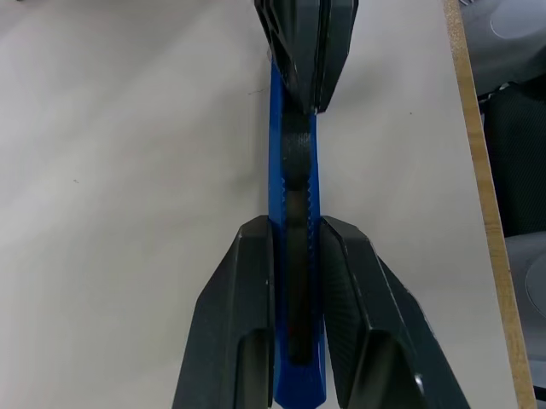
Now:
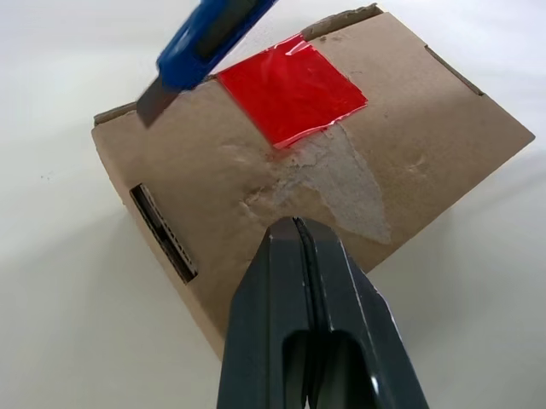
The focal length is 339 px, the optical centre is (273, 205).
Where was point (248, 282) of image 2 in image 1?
on the gripper
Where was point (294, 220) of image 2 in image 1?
on the gripper
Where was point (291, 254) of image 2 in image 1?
on the gripper
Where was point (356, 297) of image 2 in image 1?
on the gripper
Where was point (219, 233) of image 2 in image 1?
out of view
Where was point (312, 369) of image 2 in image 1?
on the gripper
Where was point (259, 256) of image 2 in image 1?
on the gripper
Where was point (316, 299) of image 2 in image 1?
on the gripper
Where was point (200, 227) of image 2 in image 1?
out of view
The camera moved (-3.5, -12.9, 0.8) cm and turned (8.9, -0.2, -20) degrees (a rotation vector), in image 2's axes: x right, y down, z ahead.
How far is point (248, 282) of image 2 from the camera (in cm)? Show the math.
Match in image 1: it moves with the camera, so can't triangulate
Estimated depth ≈ 6.7 cm
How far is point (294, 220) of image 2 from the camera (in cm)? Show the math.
Match in image 1: it moves with the camera, so can't triangulate
Estimated depth ≈ 8.8 cm
